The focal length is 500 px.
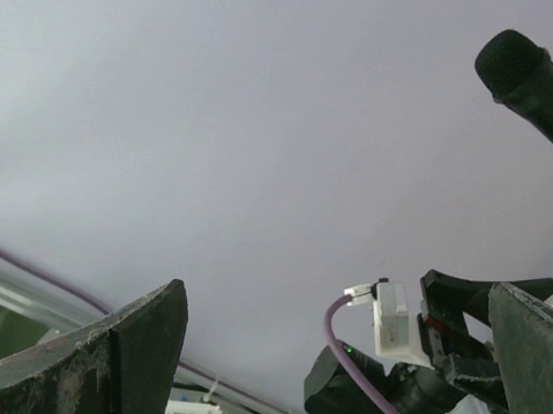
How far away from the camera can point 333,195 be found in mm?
727

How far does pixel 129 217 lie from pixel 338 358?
17.22 inches

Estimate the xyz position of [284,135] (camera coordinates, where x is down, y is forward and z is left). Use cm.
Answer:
(-9.9, 70.5, -1.4)

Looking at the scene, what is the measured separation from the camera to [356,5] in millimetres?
642

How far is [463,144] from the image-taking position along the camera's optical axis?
2.248 ft

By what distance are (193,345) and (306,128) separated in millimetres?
396

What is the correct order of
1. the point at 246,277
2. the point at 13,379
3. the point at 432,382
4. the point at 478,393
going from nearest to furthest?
the point at 13,379 < the point at 478,393 < the point at 432,382 < the point at 246,277

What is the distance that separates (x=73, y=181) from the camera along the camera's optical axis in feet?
2.469

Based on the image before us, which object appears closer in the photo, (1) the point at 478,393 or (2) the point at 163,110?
(1) the point at 478,393

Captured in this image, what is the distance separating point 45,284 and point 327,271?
427 mm

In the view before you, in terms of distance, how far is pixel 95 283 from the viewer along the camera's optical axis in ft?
2.635

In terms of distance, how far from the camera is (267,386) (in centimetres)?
84.2

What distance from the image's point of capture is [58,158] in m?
0.743

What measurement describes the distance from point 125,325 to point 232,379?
778 millimetres

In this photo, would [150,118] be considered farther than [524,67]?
Yes

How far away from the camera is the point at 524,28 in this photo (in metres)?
0.630

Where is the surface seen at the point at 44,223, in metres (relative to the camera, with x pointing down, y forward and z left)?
(0.024, 0.776, 0.331)

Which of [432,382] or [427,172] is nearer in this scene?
[432,382]

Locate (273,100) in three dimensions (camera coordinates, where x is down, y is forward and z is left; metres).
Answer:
(-0.144, 0.691, 0.002)

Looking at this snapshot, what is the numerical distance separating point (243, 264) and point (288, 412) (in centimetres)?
28.6

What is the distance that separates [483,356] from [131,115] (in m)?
0.543

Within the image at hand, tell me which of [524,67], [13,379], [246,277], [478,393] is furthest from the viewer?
[246,277]

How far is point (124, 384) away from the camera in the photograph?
109 mm
